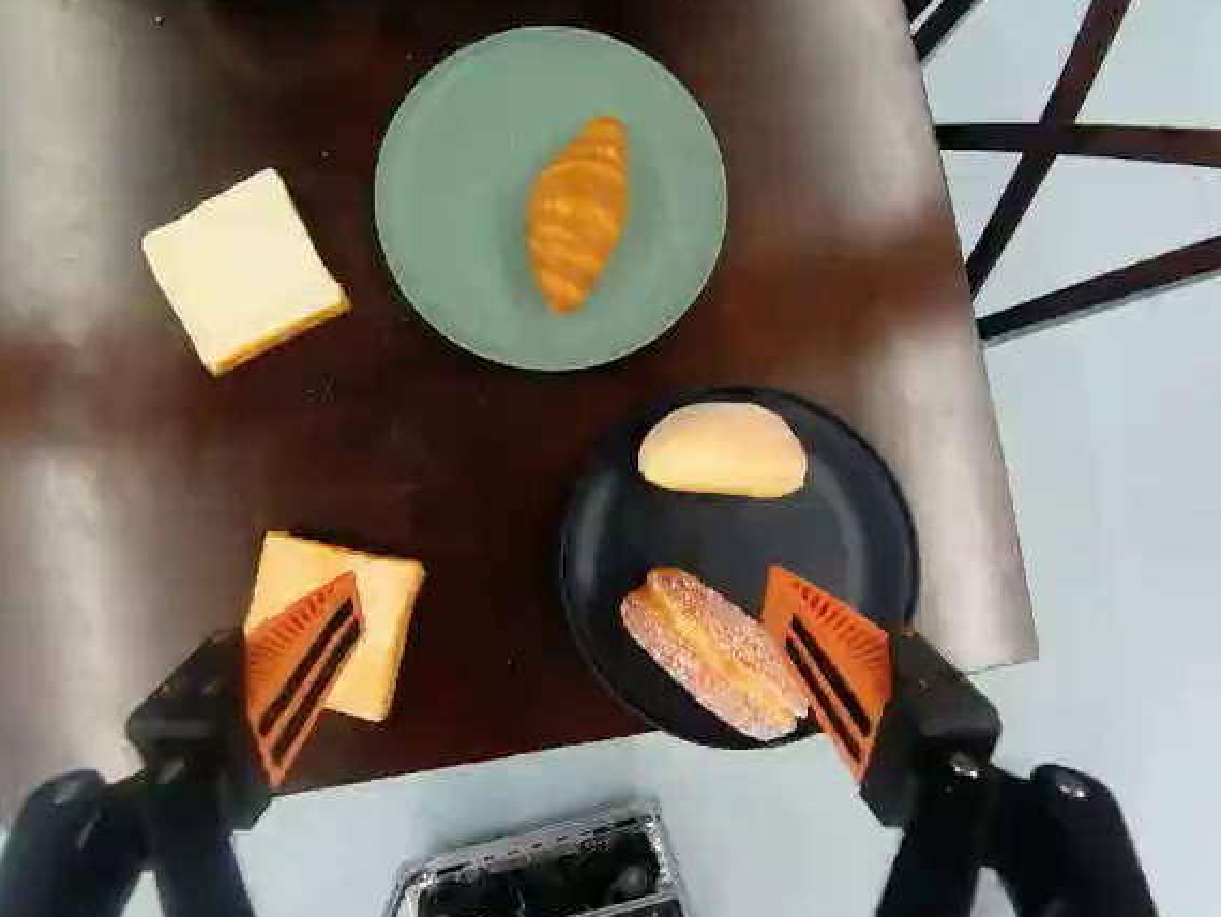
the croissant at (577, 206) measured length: 5 inches
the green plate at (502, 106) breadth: 10 inches
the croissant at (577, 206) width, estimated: 3 inches
